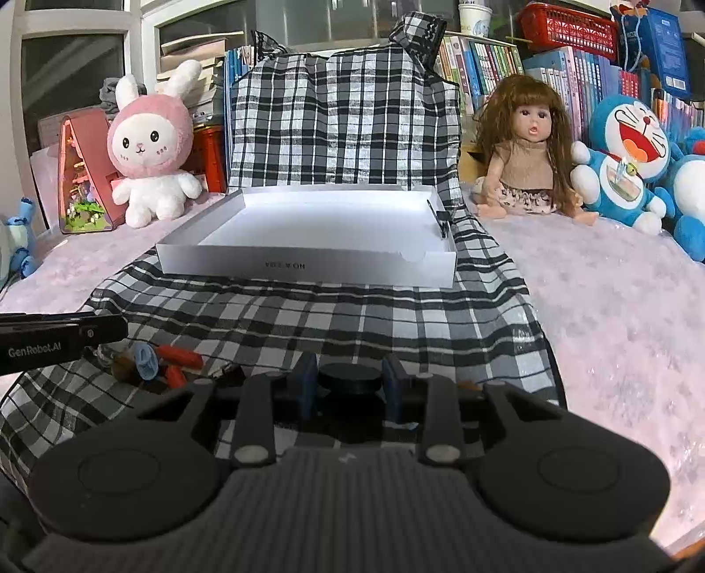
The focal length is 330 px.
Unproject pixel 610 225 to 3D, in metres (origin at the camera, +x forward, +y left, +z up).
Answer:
(0.405, -0.429, 0.090)

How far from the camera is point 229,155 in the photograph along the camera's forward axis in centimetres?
59.6

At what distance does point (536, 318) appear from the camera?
21.6cm

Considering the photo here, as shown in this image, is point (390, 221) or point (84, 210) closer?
point (390, 221)

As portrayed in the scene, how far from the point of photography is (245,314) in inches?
10.08

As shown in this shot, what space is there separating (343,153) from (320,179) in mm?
58

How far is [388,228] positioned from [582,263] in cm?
24.4

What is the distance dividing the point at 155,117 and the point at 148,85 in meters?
0.51

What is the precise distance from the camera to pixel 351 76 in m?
0.48

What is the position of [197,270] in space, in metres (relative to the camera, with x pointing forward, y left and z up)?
(0.314, 0.156, 0.011)

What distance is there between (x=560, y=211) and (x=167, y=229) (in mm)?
638

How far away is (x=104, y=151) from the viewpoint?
484 mm

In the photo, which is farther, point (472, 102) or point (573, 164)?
point (472, 102)

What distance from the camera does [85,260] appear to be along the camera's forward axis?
387mm

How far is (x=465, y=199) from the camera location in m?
0.52

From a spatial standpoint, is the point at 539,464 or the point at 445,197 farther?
the point at 445,197

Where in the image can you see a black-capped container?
(350, 380)

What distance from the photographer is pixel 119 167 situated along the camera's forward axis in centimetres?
45.8
